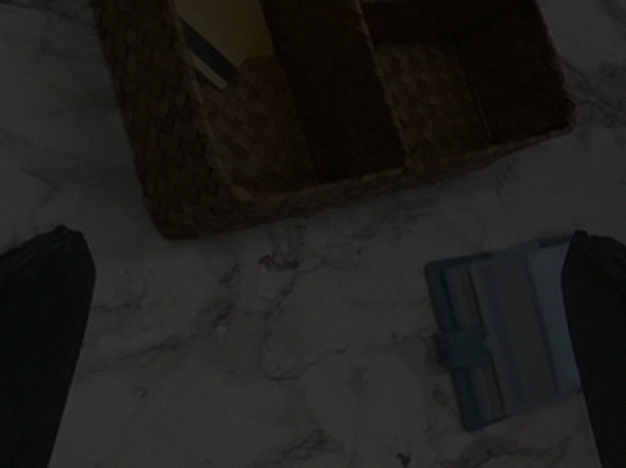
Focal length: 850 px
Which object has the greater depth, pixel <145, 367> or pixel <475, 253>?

Pixel <475, 253> is further away.

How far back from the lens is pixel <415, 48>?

About 56.4 centimetres.

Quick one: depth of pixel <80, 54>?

43.1 centimetres.

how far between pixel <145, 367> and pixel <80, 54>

The distance is about 16.0 centimetres.

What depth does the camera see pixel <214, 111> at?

Roughly 46.6 centimetres.

